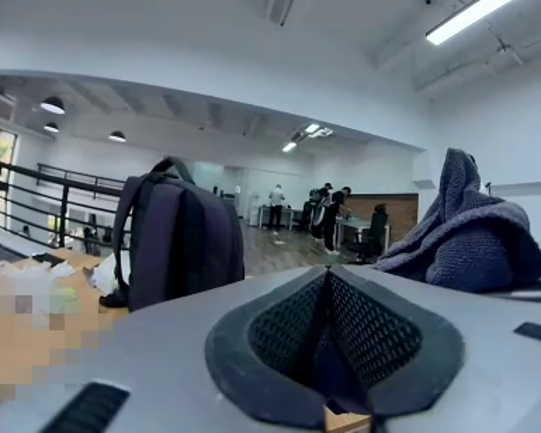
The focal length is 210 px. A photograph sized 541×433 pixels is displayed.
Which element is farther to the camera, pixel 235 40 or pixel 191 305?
pixel 235 40

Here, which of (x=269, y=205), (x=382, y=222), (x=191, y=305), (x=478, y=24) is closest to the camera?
(x=191, y=305)

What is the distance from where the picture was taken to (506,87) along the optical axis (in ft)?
4.369

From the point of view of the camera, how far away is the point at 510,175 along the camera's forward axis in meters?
1.588

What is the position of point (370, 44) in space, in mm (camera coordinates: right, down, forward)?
(1336, -2443, 2143)

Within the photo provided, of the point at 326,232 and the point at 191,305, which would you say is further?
the point at 326,232

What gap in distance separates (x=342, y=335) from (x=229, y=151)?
19.871 feet

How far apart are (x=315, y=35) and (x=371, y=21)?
82.3 cm

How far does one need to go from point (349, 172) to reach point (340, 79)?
9.703 feet

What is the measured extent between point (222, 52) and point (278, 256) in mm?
3511

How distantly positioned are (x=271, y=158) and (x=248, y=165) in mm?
690

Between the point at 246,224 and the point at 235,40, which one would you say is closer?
the point at 235,40

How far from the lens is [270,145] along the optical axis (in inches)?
227.07

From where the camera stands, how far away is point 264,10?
6.602ft

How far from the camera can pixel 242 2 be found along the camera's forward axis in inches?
77.00

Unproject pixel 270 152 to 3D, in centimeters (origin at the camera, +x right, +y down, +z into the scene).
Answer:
(-4.1, -176.5, 580.9)

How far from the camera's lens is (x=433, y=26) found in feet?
4.423

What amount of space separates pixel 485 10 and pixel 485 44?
1.190 meters

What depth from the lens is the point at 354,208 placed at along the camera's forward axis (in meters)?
5.030

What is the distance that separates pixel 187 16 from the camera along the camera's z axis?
6.356 feet

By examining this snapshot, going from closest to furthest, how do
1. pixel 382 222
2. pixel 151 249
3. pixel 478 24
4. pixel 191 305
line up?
pixel 191 305, pixel 151 249, pixel 478 24, pixel 382 222

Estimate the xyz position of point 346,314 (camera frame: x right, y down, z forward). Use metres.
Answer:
(0.033, 0.048, 0.097)

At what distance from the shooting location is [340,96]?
241.3 centimetres
